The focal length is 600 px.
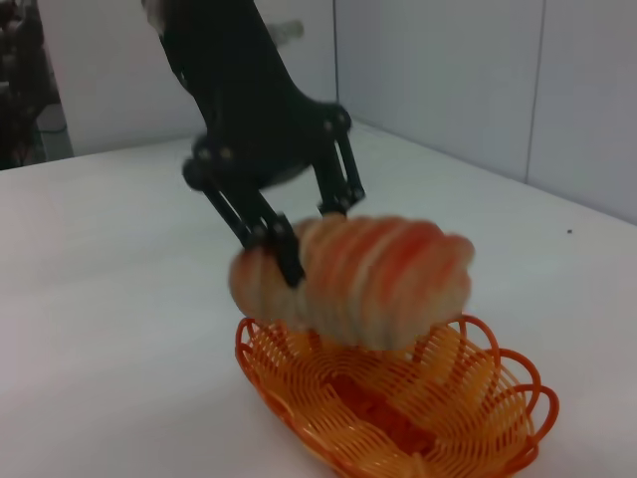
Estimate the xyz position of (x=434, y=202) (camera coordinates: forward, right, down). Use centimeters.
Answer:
(61.7, 11.2, -3.8)

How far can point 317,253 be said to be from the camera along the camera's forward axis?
0.854ft

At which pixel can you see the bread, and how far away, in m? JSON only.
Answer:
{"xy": [383, 278], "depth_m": 0.242}

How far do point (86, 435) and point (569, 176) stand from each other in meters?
0.490

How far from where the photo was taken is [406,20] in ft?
2.583

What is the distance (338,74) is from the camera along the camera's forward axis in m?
0.987

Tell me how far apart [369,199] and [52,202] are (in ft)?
1.154

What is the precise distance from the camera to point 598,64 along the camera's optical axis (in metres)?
0.542

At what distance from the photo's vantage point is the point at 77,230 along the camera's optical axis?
1.955 ft

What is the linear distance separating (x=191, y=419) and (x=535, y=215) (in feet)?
1.257

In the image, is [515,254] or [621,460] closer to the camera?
[621,460]

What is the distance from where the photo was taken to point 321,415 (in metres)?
0.315

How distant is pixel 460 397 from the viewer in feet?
1.022

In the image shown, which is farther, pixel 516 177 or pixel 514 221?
pixel 516 177

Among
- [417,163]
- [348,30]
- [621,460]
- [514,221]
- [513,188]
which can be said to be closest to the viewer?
[621,460]

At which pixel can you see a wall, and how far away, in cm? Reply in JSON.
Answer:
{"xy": [479, 80], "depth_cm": 68.7}

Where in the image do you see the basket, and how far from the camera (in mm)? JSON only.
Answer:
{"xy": [397, 428], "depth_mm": 305}

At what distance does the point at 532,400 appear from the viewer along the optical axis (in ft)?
0.934

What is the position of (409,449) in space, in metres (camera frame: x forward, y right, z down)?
(0.292, 0.041, 0.101)

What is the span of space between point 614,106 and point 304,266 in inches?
15.83
